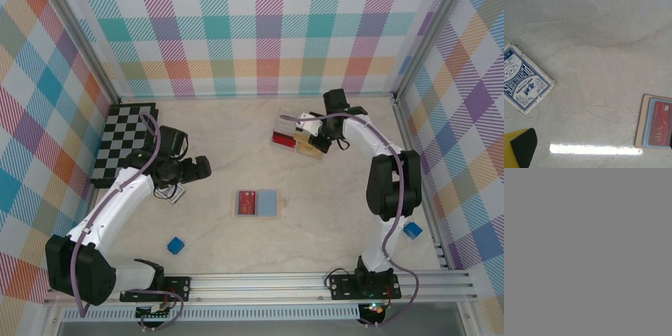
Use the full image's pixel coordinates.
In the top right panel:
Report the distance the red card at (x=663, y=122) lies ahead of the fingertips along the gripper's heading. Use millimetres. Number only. 141
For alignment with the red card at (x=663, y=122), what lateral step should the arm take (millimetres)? right by 119
